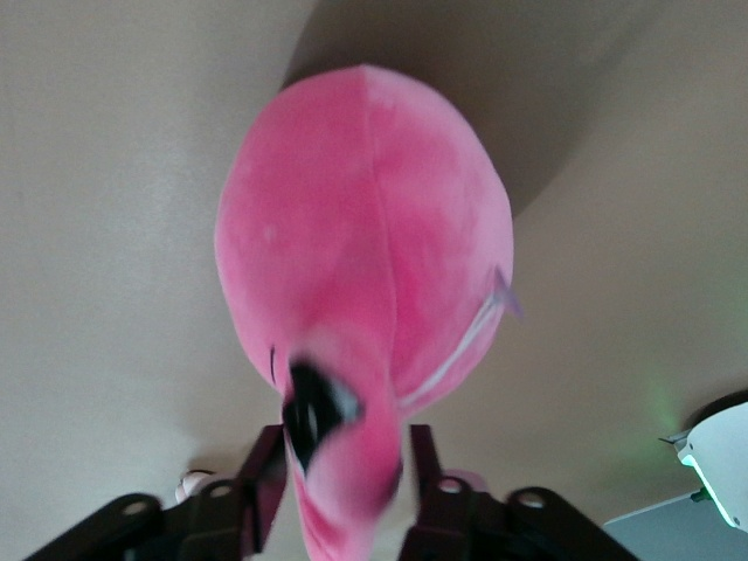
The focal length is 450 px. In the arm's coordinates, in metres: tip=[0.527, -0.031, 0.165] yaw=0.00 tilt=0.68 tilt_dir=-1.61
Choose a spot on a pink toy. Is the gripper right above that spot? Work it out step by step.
Pink toy: at (365, 246)
Where the gripper would land: (347, 447)
Gap right in the image ≈ 0.006 m
Gap up in the image ≈ 0.064 m
Image right, in the arm's axes = (cos(yaw), sin(yaw)) = (cos(0.00), sin(0.00)) = (1.000, 0.000)
Image up, in the arm's axes = (-sin(yaw), cos(yaw)) = (0.000, 1.000)
Move = gap right × image right + gap up × image up = 0.006 × (1.000, 0.000) + 0.064 × (0.000, 1.000) = (0.006, 0.064) m
Target = tip + move = (0.527, -0.031) + (0.006, 0.064) = (0.533, 0.033) m
Length of the move = √(0.006² + 0.064²) = 0.064 m
Lined up (within 0.02 m)? 0.064 ≥ 0.02, so no
